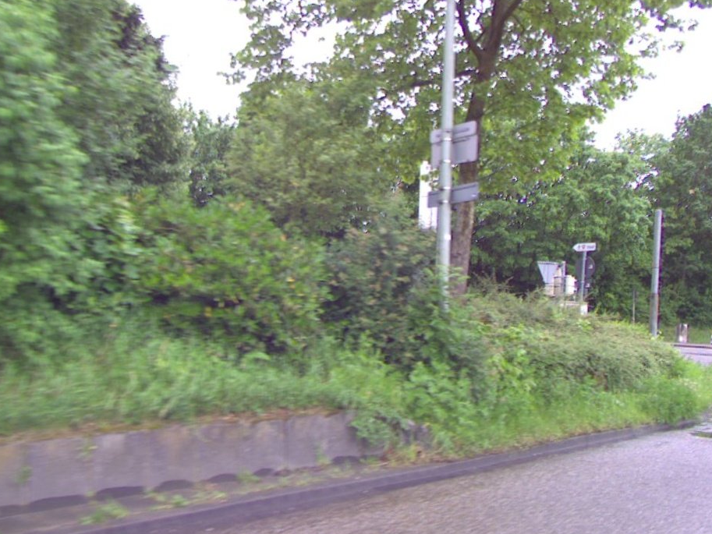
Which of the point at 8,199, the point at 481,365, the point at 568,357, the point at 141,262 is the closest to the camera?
the point at 8,199

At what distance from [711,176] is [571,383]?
48.5m

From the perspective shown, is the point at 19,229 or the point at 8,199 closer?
the point at 8,199

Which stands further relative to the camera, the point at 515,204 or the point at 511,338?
the point at 515,204

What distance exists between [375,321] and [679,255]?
165 ft

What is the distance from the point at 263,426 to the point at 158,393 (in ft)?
3.55

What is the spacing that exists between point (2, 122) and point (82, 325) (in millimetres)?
2189

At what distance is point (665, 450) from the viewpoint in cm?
964

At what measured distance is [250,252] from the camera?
8.25 metres

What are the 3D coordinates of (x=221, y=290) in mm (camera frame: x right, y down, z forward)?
(-1293, 217, 7298)

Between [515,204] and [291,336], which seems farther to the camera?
[515,204]

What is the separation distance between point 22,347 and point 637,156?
176ft

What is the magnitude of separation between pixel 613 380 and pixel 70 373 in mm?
8999

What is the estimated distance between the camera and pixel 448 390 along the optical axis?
888 centimetres

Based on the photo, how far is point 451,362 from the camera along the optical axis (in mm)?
9230

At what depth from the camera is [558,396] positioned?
10.8 meters

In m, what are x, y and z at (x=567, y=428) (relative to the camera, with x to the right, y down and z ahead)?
(2.56, 1.94, 10.02)

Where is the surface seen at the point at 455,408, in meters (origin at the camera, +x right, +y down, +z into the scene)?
(1.05, 1.49, 8.65)

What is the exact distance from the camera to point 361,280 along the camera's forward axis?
366 inches

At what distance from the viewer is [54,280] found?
5892 millimetres

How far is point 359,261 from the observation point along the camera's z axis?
952 cm

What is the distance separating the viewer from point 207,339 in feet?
24.1

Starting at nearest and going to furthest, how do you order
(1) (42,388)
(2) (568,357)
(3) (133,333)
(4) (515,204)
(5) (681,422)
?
(1) (42,388)
(3) (133,333)
(2) (568,357)
(5) (681,422)
(4) (515,204)
